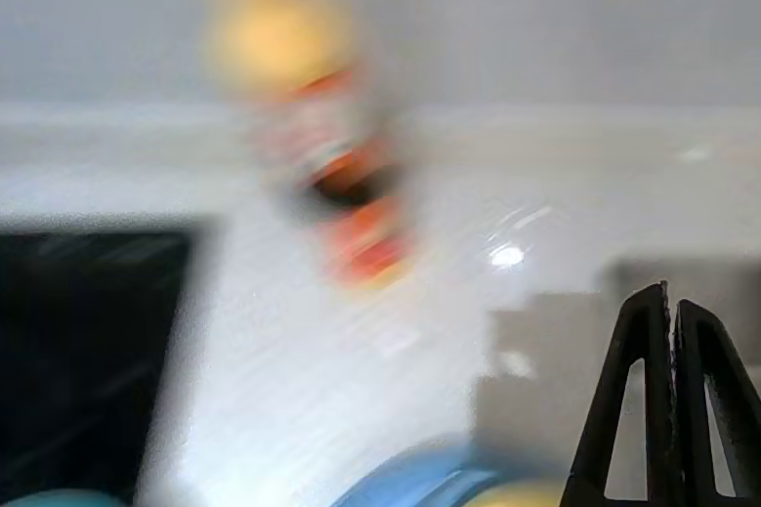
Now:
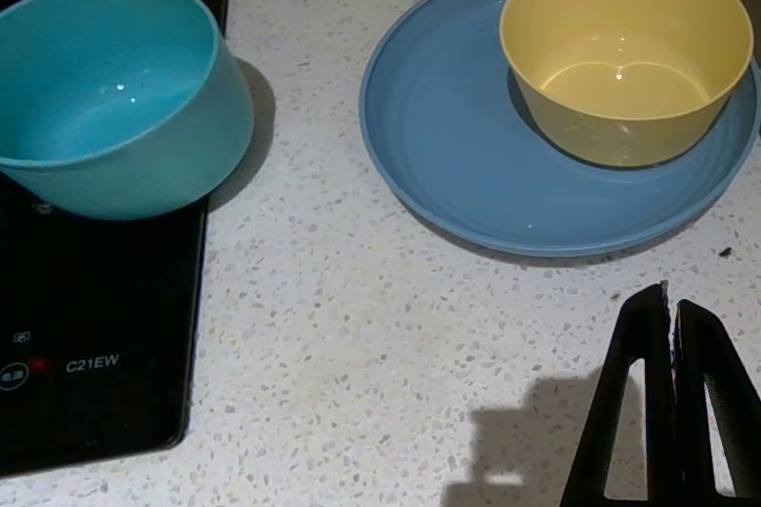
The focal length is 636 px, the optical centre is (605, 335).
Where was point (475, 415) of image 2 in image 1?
out of view
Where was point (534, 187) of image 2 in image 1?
out of view
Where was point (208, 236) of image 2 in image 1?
out of view
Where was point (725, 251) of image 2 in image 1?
out of view
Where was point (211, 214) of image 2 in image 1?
out of view
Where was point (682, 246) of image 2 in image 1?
out of view
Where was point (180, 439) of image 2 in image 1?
out of view
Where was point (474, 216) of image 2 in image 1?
out of view
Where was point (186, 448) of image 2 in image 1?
out of view
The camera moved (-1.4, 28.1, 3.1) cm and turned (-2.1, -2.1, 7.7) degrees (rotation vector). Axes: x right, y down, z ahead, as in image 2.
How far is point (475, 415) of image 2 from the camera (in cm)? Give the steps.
Same point in image 1: out of view, so can't triangulate
Estimated depth ≈ 27.0 cm
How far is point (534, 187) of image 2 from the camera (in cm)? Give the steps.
Same point in image 1: out of view, so can't triangulate
Estimated depth ≈ 31.5 cm
